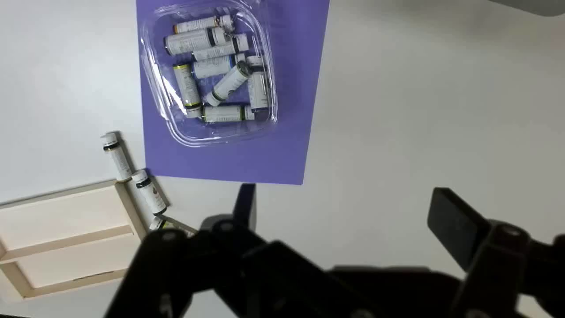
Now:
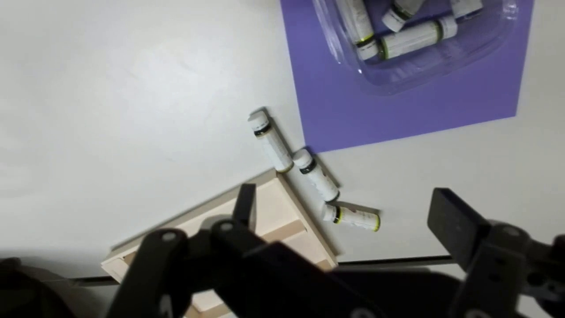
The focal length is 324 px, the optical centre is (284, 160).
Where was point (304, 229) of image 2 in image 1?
[131, 232]
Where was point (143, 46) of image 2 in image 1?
[29, 62]
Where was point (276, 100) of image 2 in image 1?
[128, 128]
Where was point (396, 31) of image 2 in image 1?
[214, 105]
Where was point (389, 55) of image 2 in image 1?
[207, 120]
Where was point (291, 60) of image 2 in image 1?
[143, 103]
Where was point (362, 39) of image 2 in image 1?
[190, 104]
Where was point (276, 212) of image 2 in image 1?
[109, 214]
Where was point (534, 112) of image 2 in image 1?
[314, 186]
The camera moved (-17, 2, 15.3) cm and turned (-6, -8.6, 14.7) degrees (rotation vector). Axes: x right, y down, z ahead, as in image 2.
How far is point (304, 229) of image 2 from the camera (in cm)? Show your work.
Same point in image 1: (131, 232)
Lens distortion: small
Without the rotation = (131, 232) rotated by (6, 8.6, -14.7) degrees = (206, 222)
Disparity in x = 206 − 304 = -98 px
Pixels from centre = 206 − 284 = -78 px
Depth = (focal length × move right − pixels from centre × move ahead) / disparity = (324 × (-17) − (-78) × 15.3) / (-98) = (-5508 − (-1193.4)) / (-98) = -4314.6 / (-98) = 44.0 cm
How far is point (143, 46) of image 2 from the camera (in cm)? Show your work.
Same point in image 1: (29, 62)
Lens distortion: small
Without the rotation = (29, 62) rotated by (6, 8.6, -14.7) degrees = (76, 94)
Disparity in x = 76 − 143 = -67 px
Pixels from centre = 76 − 284 = -208 px
Depth = (focal length × move right − pixels from centre × move ahead) / disparity = (324 × (-17) − (-208) × 15.3) / (-67) = (-5508 − (-3182.4)) / (-67) = -2325.6 / (-67) = 34.7 cm
